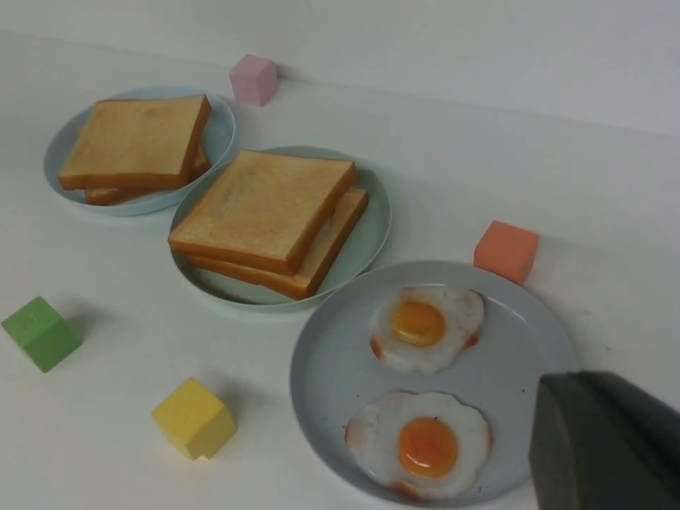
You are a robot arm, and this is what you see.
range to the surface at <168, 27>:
0.73 m
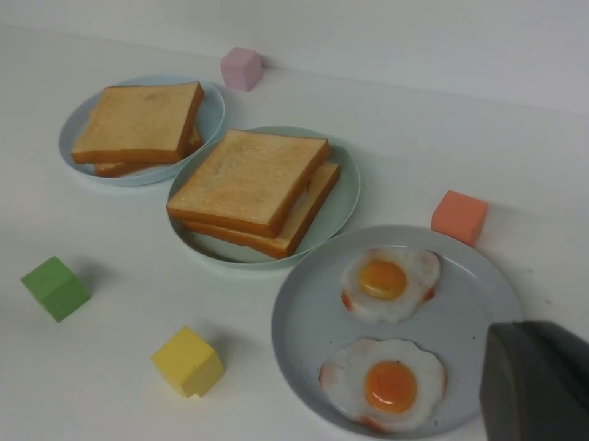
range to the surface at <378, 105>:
0.63 m
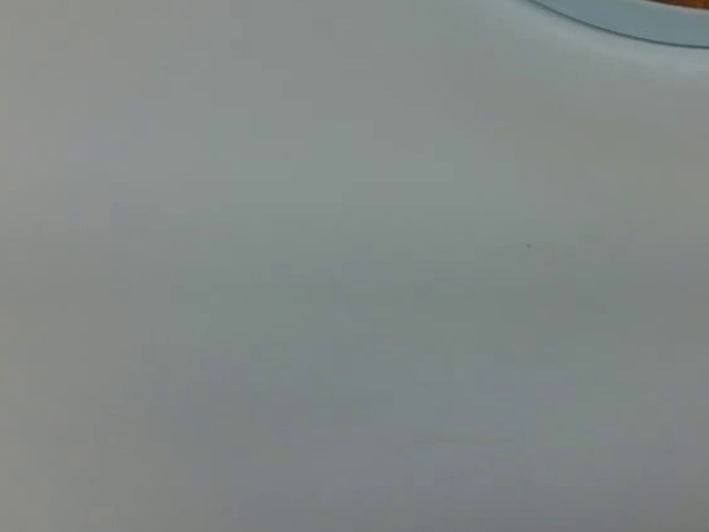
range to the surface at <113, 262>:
0.28 m
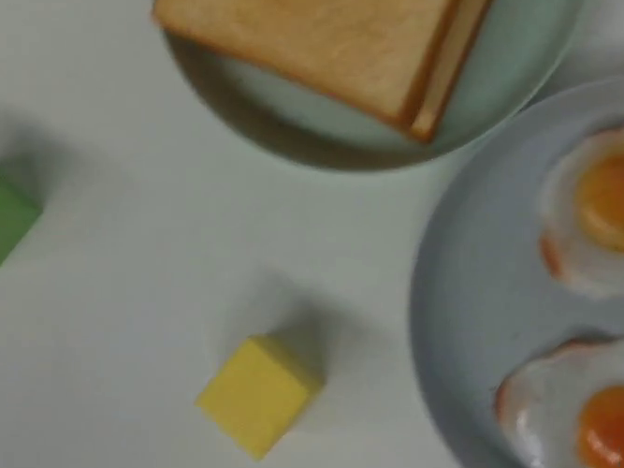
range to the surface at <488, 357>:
0.35 m
